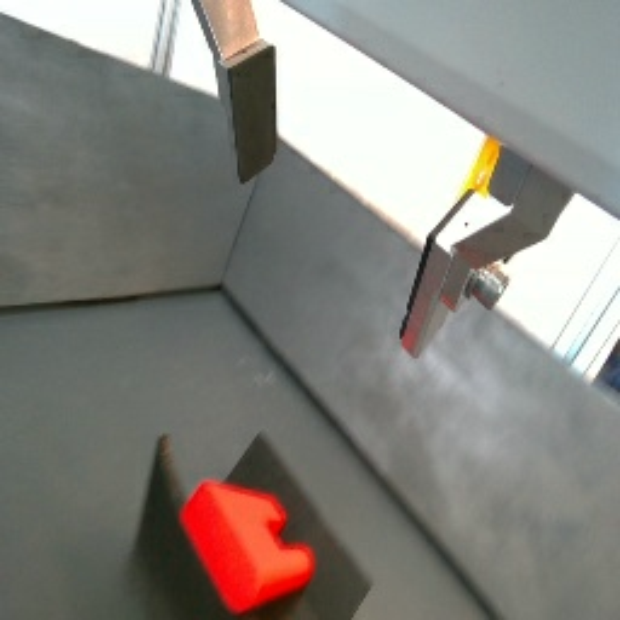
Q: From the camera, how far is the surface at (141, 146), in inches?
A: The surface at (141, 146) has a depth from the camera of 17.3 in.
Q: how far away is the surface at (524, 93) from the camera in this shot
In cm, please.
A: From the lens, the surface at (524, 93) is about 6.4 cm away.
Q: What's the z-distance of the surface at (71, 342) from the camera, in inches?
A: Measured from the camera, the surface at (71, 342) is 13.6 in away.
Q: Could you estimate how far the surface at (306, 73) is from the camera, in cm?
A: The camera sees the surface at (306, 73) at a depth of 67.2 cm.
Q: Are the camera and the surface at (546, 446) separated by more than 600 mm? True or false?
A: False.
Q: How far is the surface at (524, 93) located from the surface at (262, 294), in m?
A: The straight-line distance between the surface at (524, 93) and the surface at (262, 294) is 0.441 m.
